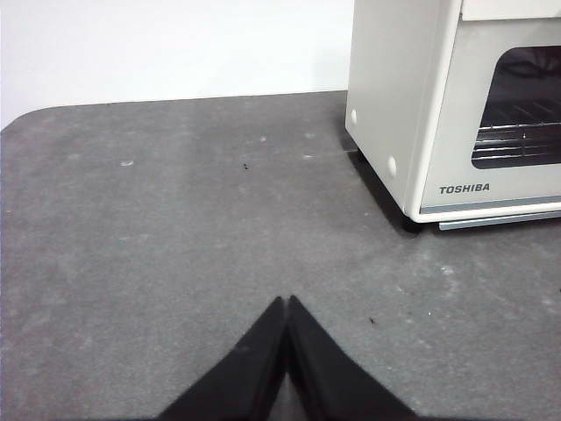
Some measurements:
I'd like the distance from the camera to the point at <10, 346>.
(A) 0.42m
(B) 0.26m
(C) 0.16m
B
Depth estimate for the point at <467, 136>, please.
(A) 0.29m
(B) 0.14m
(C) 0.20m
A
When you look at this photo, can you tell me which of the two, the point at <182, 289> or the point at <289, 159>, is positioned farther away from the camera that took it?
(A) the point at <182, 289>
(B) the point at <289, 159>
B
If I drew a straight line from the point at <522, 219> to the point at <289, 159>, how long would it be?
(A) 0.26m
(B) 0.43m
A
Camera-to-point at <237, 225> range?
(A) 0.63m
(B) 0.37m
B
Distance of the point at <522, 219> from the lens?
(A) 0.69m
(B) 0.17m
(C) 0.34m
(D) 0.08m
C
